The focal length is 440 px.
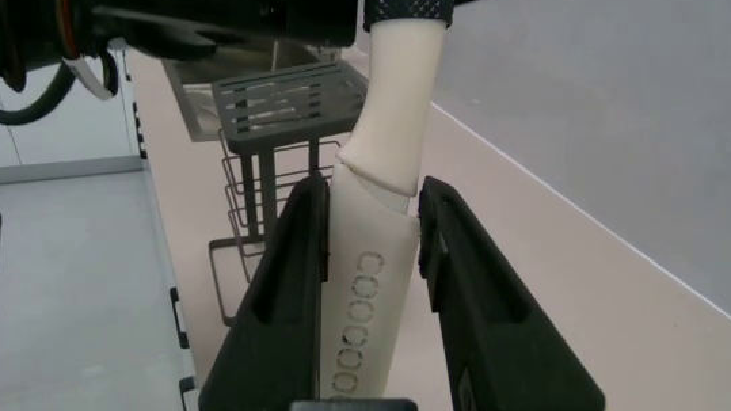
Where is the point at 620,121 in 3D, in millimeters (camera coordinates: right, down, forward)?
(364, -121, 650)

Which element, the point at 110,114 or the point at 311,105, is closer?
the point at 311,105

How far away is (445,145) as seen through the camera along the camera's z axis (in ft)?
2.367

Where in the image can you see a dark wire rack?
[278, 162]

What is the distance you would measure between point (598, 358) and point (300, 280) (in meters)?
0.437

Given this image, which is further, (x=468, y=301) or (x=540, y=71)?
(x=540, y=71)

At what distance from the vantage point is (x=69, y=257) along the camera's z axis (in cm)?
140.7

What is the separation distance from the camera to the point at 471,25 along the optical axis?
88.0 cm

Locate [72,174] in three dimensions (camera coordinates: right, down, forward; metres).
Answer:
(-1.157, -0.123, 1.684)

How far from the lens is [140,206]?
1.615 metres

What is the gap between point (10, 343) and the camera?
1154 mm

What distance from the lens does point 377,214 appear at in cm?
11.3

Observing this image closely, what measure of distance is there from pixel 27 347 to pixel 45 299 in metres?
0.172

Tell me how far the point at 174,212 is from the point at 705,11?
0.680 meters

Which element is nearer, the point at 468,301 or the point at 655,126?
the point at 468,301

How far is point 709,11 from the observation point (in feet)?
1.743

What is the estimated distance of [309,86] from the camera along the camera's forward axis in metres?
0.368

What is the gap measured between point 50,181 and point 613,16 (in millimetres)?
1939
